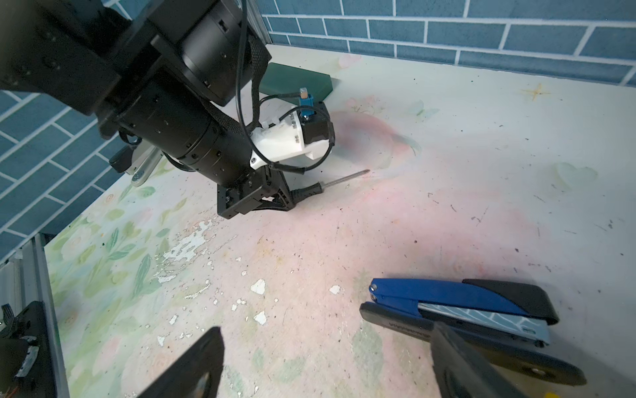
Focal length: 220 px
**Quick one: depth of the spot at pixel (400, 187) (centimetres)? Just the number.**
30.1

**Depth to the spot at pixel (518, 148), please. Answer in centimetres. Just the number.**
28.2

**which is deeper the blue stapler at (464, 307) or the spot at pixel (399, 61)**
spot at pixel (399, 61)

